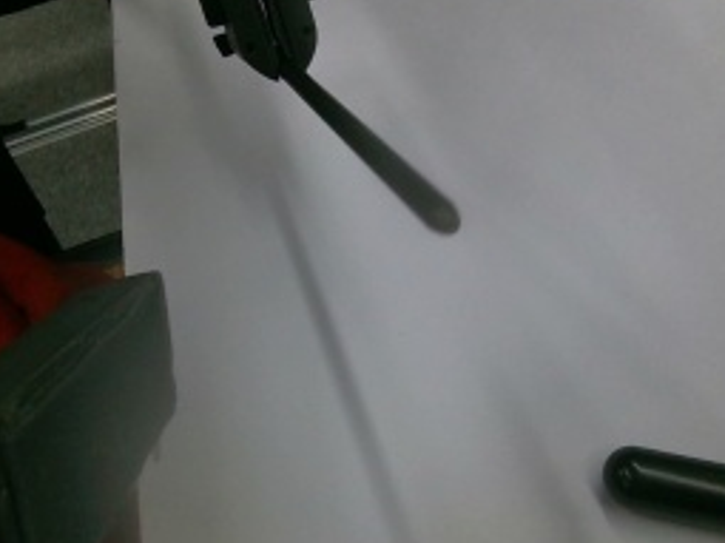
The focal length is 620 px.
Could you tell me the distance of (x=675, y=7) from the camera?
26.2cm

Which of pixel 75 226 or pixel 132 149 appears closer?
pixel 132 149

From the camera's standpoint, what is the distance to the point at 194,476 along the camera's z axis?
0.196 m

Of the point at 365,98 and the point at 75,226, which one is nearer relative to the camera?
the point at 365,98

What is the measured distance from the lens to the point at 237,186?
0.839 feet

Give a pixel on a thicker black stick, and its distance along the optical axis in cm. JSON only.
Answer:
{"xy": [717, 490], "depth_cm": 15.0}

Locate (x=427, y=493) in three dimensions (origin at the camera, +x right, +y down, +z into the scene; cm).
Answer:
(1.9, 6.4, 17.9)

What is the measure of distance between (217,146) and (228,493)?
0.145 metres

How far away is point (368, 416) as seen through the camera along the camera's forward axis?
0.195m

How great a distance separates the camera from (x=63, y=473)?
0.068 m

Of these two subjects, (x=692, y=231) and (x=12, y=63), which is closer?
(x=692, y=231)

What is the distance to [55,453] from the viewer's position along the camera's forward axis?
66 millimetres

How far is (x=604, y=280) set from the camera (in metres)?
0.202

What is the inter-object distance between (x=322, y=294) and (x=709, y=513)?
13.4 centimetres

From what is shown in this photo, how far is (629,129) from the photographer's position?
23.2 centimetres

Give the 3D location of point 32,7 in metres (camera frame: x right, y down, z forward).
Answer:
(-0.858, -0.692, 1.648)

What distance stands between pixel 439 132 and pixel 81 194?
1.176 meters

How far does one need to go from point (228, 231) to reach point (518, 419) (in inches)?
5.10
